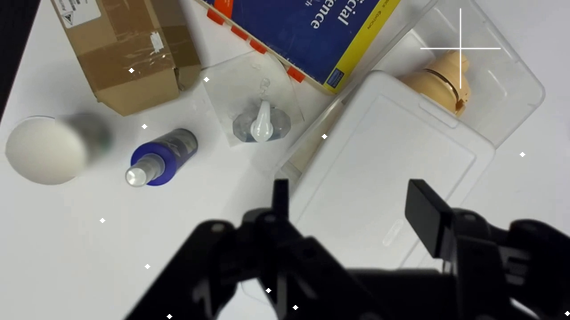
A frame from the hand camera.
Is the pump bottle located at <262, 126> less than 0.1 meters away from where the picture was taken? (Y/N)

N

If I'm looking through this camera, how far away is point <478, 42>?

The estimated depth of point <478, 42> from the camera is 0.448 meters.

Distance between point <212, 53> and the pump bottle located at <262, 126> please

The direct distance between point <212, 53> and the pump bottle located at <262, 126> works out to 0.206 meters.

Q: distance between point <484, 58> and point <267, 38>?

The distance of point <484, 58> from point <267, 38> is about 0.307 meters.

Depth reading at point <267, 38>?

From where the picture was taken, point <267, 38> is about 0.454 meters away.

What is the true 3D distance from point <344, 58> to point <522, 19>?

The direct distance between point <344, 58> and point <522, 19> works out to 0.302 meters.

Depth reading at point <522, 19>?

From the lens, point <522, 19> is about 0.516 meters away.

